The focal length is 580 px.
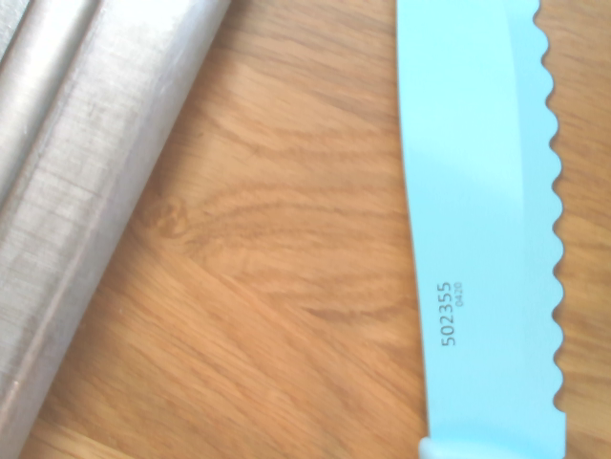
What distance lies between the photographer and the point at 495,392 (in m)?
0.134

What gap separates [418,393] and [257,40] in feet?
0.307

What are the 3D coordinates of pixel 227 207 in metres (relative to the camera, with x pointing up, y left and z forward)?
(0.004, 0.019, 0.140)

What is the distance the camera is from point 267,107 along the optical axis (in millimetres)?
140

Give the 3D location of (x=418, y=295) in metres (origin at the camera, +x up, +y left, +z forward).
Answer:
(-0.017, -0.027, 0.137)

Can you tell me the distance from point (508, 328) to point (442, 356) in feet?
0.055

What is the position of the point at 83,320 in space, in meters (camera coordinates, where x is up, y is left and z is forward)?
(-0.023, 0.053, 0.140)

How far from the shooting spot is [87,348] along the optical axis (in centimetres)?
14.0

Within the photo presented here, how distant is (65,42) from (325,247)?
0.242 feet

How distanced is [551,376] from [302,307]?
60 millimetres

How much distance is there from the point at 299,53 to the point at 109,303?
7.6cm

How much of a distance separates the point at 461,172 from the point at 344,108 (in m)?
0.032

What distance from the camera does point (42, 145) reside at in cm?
12.6

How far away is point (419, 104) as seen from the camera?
0.137 meters

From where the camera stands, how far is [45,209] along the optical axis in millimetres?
125

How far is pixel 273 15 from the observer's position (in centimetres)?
13.9

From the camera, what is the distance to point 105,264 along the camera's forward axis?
0.129 m

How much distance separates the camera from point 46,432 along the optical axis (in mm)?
140
